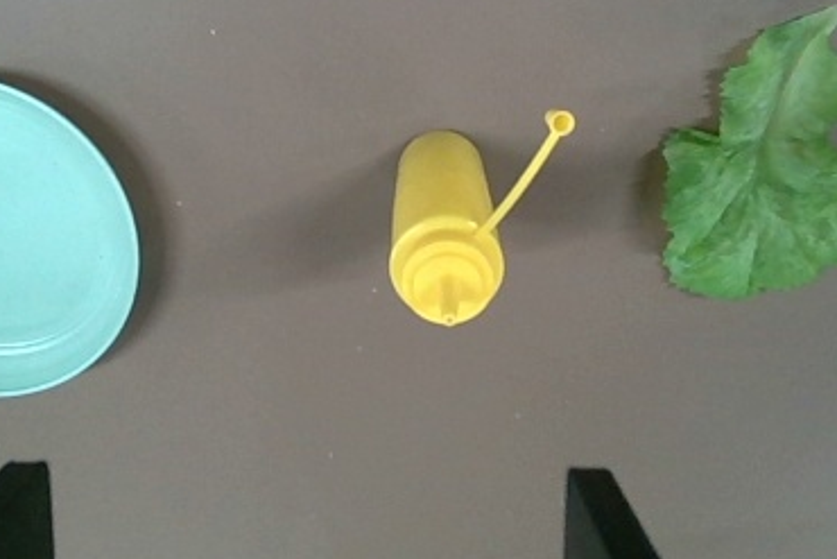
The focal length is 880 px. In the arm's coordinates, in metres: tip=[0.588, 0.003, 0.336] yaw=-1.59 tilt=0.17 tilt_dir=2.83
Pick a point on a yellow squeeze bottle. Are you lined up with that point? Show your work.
Yellow squeeze bottle: pixel (446, 227)
Going straight down, the gripper lands at: (378, 109)
Offset right in the image ≈ 0.032 m
Offset up in the image ≈ -0.020 m
Image right, in the arm's axes = (cos(yaw), sin(yaw)) = (cos(-1.59), sin(-1.59)) = (-0.019, -1.000)
Image up, in the arm's axes = (-sin(yaw), cos(yaw)) = (1.000, -0.019)
Move = offset right × image right + offset up × image up = 0.032 × (-0.019, -1.000) + (-0.020) × (1.000, -0.019) = (-0.021, -0.032) m
Target = tip + move = (0.588, 0.003) + (-0.021, -0.032) = (0.567, -0.029) m
Length of the move = √((-0.021)² + (-0.032)²) = 0.038 m
Lined up (within 0.02 m)? 0.038 ≥ 0.02, so no
